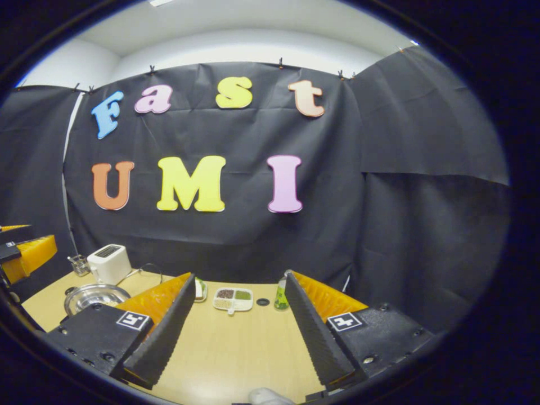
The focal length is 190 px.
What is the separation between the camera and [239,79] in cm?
80.2

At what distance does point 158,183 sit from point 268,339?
0.919 metres

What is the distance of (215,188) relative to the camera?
85.9cm

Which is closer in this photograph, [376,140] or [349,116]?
[376,140]

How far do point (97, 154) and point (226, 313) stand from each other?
1170 mm

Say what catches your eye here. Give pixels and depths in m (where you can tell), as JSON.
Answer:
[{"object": "divided dish", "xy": [233, 299], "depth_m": 0.627}, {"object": "toaster", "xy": [109, 263], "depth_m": 0.506}, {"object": "pot", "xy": [95, 297]}]

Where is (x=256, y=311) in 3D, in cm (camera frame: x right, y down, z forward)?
(-3.2, 47.3, 57.5)

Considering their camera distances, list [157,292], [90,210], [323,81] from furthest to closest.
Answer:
[323,81], [90,210], [157,292]

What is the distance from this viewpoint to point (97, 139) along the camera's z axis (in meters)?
0.639

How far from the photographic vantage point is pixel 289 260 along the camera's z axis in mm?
932

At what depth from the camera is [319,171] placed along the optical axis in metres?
0.895

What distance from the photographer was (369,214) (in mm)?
842

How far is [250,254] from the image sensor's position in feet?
2.953

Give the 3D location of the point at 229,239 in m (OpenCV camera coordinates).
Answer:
(-0.201, 0.210, 0.873)

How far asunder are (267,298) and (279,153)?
2.509ft

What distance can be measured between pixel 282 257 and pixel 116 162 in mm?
1100

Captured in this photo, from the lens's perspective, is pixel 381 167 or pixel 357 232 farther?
pixel 357 232

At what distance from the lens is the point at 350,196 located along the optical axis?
0.904 meters
